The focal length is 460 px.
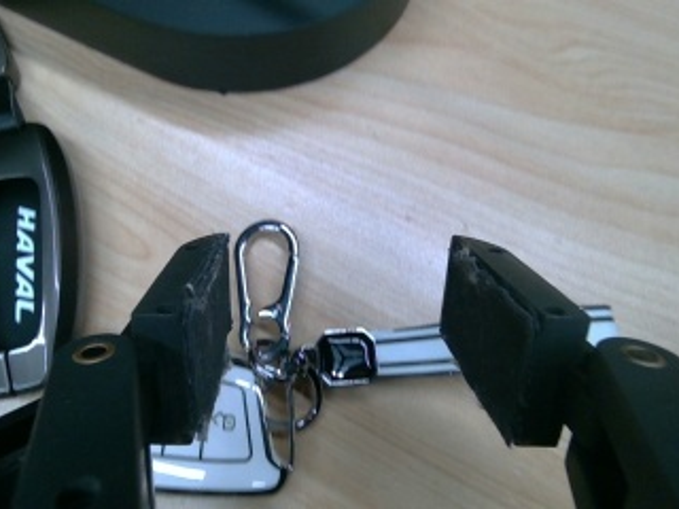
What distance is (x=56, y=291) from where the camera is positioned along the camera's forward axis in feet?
0.431

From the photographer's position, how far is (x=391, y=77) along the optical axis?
181 millimetres

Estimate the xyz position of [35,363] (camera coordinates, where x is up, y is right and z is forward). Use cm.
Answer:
(-3.2, -8.9, 12.7)

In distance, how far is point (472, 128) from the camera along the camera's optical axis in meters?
0.178

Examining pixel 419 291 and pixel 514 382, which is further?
pixel 419 291

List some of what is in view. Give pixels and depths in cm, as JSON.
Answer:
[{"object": "dark fob lettered HAVAL", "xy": [11, 272], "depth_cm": 13.2}, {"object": "silver carabiner clip", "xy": [268, 278], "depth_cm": 15.2}]

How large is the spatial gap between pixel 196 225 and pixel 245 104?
5.1 centimetres

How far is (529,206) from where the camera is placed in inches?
6.71

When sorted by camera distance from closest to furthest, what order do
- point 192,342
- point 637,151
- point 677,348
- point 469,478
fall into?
point 192,342 < point 469,478 < point 677,348 < point 637,151

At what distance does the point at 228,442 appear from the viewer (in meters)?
0.121

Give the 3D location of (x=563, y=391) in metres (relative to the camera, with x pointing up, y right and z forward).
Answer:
(-0.021, 0.035, 0.075)

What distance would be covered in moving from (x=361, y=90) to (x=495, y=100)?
52mm

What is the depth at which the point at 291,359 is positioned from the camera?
13.5 centimetres

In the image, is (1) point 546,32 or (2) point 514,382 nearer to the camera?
(2) point 514,382

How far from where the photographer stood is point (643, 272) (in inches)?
6.58

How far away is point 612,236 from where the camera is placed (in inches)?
6.70

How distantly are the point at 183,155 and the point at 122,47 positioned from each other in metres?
0.046

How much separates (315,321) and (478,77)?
4.56 inches
